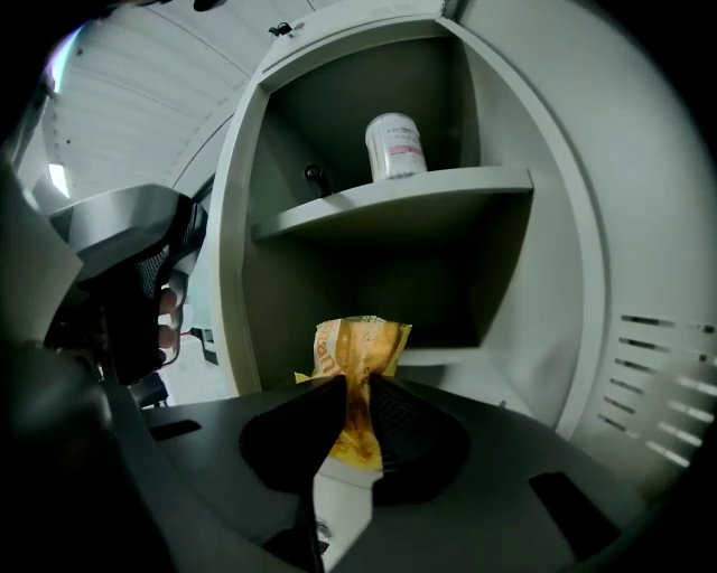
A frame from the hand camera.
> The surface at (336, 203) or the pen at (315, 177): which one is farther away from the camera?
The surface at (336, 203).
> What's the spatial distance between the white cylindrical container at (393, 146) and the pen at (315, 177)?
Approximately 7.3 centimeters.
> closest to cam between the surface at (384, 296) and the white cylindrical container at (393, 146)?
The white cylindrical container at (393, 146).
> Find the depth of the shelf at (391, 198).
Approximately 12.6 centimeters.
> Which one is farther, camera-wise: the surface at (221, 293) or the surface at (340, 186)?
The surface at (340, 186).
> Would you say the surface at (225, 297) or the surface at (259, 275) is farther from the camera?
The surface at (259, 275).
> Based on this photo, what's the distance between the surface at (221, 293) and the shelf at (391, 198)?
Approximately 16.3 centimeters.
